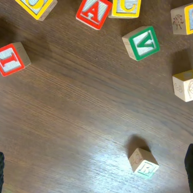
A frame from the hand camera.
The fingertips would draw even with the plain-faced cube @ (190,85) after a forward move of 0.135 meters.
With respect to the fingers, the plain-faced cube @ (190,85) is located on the right.
